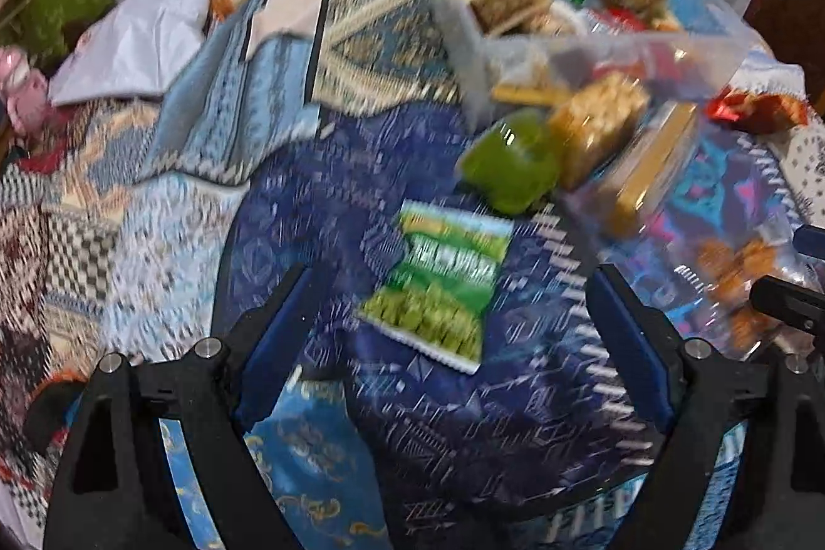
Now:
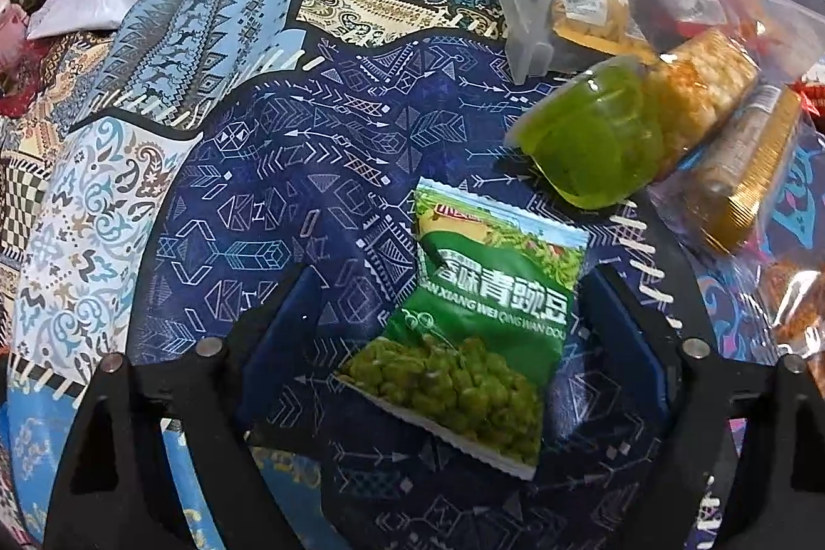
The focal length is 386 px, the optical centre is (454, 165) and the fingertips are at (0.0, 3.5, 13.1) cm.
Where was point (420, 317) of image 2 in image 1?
[402, 276]
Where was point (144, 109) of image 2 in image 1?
[200, 168]
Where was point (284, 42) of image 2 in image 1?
[304, 116]
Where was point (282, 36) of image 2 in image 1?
[303, 112]
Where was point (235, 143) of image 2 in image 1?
[277, 187]
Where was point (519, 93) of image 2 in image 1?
[472, 139]
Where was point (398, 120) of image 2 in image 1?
[388, 165]
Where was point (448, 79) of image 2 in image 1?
[421, 135]
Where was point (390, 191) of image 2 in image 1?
[386, 209]
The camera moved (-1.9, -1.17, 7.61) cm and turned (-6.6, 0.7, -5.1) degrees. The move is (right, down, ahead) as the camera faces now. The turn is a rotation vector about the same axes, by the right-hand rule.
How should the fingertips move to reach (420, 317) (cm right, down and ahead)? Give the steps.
Same point in image 1: (402, 276)
Lens distortion: small
Corrected for the turn = (402, 276) rotated by (6.6, -0.7, 5.1) degrees = (391, 224)
Disparity in y = 224 − 317 = -93 px
Pixels from centre = 224 − 165 = 59 px
Depth = (focal length × move down − pixels from centre × move ahead) / disparity = (386 × (-1.17) − 59 × 7.61) / (-93) = (-451.62 − 448.99) / (-93) = -900.61 / (-93) = 9.7 cm
Right of the camera ≈ -0.9 cm
Down from the camera ≈ 4.0 cm
From the fingertips = (right, down, depth) − fingertips = (-0.9, 4.0, 9.7) − (0.0, 3.5, 13.1) = (-0.9, 0.5, -3.4) cm
Between the fingers? maybe
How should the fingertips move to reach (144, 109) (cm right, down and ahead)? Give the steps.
Same point in image 1: (200, 168)
Lens distortion: too large to triangulate
Estimated depth ≈ 16.0 cm
Right of the camera ≈ -17.1 cm
Down from the camera ≈ -3.1 cm
From the fingertips = (right, down, depth) − fingertips = (-17.1, -3.1, 16.0) − (0.0, 3.5, 13.1) = (-17.1, -6.6, 2.9) cm
Between the fingers? no
